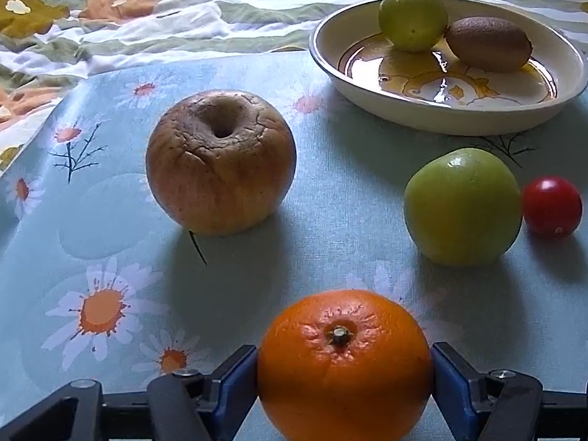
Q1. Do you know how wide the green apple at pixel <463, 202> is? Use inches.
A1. 2.1 in.

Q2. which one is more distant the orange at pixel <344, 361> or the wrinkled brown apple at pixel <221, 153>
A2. The wrinkled brown apple.

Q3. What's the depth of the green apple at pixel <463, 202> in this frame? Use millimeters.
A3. 190 mm.

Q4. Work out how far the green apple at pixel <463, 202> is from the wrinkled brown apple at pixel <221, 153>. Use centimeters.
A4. 10.4 cm.

